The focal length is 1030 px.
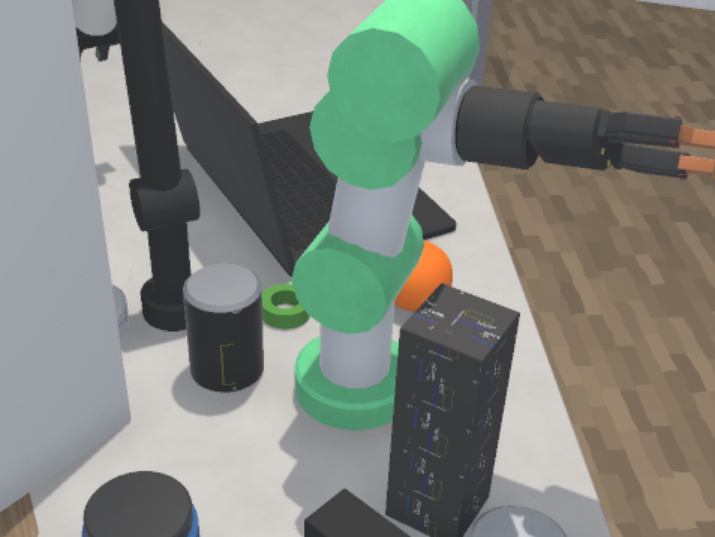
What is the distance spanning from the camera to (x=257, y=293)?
966 millimetres

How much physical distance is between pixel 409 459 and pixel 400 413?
0.159ft

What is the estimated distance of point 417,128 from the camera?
769 mm

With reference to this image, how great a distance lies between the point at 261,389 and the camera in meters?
1.017

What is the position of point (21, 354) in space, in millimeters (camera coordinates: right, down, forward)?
(-271, 70, 827)

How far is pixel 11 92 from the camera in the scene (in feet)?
2.359

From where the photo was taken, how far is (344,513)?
2.580 feet

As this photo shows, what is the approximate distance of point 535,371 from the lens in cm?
105.3

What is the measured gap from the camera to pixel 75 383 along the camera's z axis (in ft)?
2.924

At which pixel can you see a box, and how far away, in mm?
(448, 411), 785 mm

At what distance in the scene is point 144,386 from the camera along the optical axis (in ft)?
3.330

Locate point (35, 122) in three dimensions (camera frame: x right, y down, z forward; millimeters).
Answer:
(-233, -105, 745)
